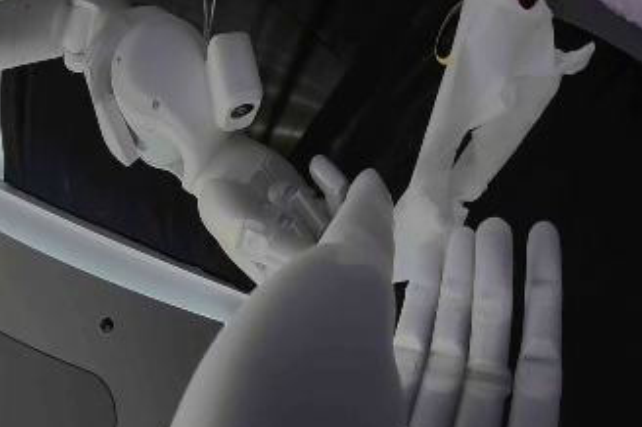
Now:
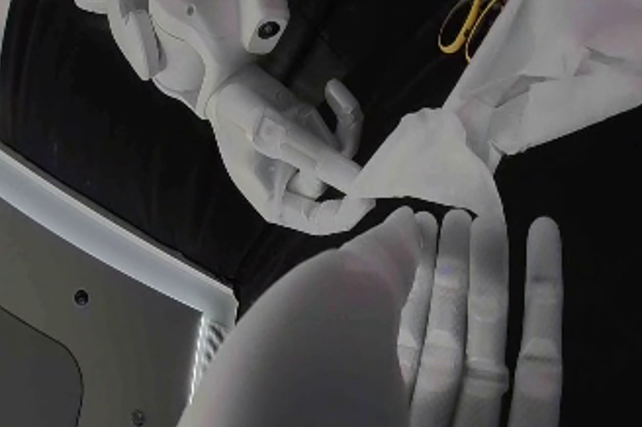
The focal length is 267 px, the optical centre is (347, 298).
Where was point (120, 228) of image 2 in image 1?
[138, 252]
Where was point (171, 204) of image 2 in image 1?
[185, 223]
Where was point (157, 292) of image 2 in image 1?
[180, 309]
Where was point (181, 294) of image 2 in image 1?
[202, 308]
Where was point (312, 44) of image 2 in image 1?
[309, 47]
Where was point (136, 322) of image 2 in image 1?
[161, 341]
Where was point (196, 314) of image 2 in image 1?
[219, 326]
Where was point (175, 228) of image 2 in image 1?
[191, 245]
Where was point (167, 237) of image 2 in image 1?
[184, 255]
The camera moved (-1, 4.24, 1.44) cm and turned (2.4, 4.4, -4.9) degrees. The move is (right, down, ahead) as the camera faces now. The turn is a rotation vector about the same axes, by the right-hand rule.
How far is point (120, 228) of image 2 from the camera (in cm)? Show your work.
Match in image 1: (138, 252)
Lens distortion: too large to triangulate
Depth ≈ 109.6 cm
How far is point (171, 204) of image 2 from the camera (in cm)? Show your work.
Match in image 1: (185, 223)
Lens distortion: too large to triangulate
Depth ≈ 113.0 cm
